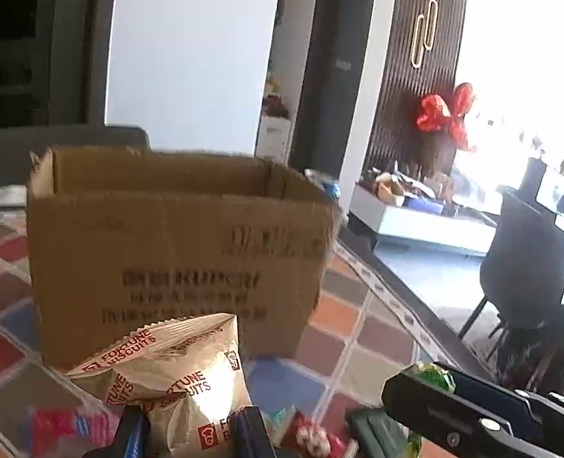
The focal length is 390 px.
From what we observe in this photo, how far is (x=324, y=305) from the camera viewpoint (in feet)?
1.513

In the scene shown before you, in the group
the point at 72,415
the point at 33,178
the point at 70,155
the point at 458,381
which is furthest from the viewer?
the point at 70,155

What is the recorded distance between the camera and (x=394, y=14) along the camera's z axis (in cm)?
232.1

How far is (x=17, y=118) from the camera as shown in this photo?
2654 mm

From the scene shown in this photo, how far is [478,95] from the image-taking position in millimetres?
2749

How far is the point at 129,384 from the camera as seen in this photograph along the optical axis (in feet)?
0.332

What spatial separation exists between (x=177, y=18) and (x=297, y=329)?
4.336 feet

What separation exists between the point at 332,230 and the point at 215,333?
18.9cm

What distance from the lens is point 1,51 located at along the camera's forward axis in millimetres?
2523

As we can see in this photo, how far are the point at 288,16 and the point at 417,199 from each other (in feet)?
8.060

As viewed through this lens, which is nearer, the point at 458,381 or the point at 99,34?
the point at 458,381

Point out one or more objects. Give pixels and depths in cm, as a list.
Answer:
- cardboard box (183, 261): 26.4 cm
- biscuit bag (180, 395): 10.1 cm

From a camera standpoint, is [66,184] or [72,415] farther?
[66,184]

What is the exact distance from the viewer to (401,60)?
96.81 inches

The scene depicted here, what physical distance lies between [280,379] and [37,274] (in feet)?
0.719

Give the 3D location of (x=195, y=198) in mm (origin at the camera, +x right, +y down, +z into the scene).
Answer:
(-55, -20, 249)

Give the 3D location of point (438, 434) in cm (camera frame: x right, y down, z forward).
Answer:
(5.9, 6.6, 11.6)

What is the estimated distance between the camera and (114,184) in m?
0.359
